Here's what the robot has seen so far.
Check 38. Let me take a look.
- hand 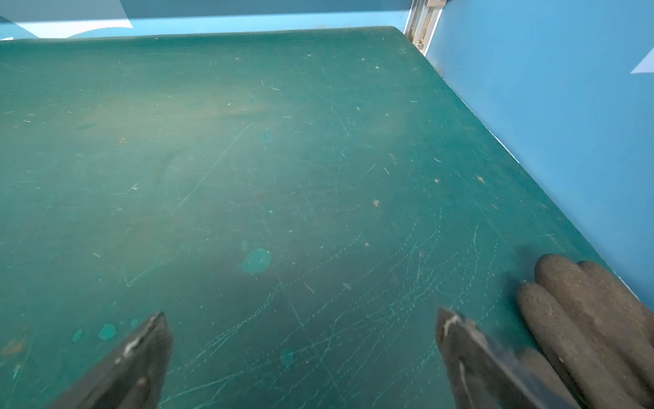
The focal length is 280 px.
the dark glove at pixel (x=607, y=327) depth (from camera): 0.180 metres
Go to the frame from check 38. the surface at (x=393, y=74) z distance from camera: 0.371 metres
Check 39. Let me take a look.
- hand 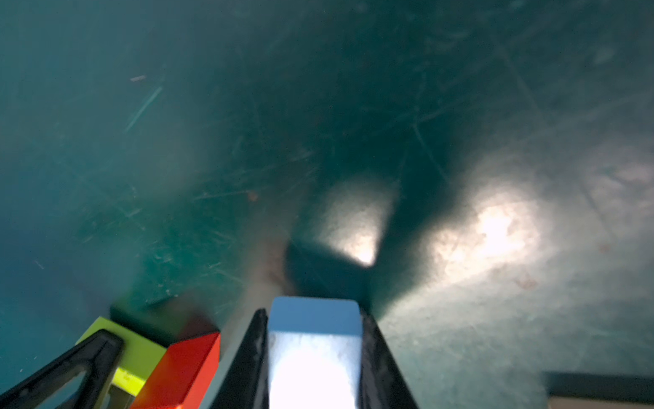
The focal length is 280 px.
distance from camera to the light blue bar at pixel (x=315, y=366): 0.083 metres
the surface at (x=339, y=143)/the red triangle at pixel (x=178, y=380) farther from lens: The red triangle at pixel (x=178, y=380)
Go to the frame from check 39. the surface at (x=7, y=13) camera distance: 0.071 metres
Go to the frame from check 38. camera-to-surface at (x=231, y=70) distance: 0.328 metres
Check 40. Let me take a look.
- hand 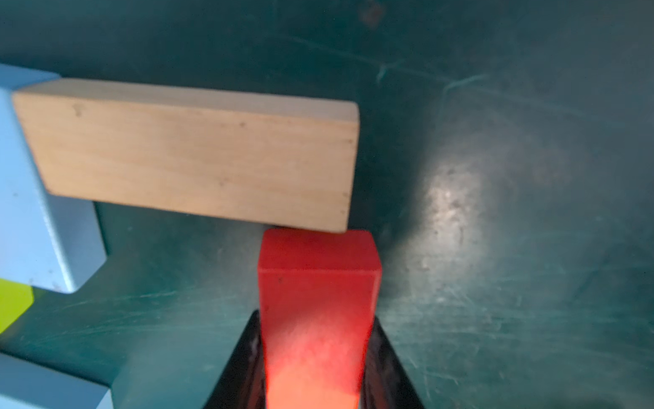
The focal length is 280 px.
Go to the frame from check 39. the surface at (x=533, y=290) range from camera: 0.080 metres
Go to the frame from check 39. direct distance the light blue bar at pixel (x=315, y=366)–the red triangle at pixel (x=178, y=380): 0.066 metres
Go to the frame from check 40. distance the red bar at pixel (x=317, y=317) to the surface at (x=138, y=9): 0.079 metres
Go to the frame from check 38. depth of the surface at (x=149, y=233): 0.189 metres
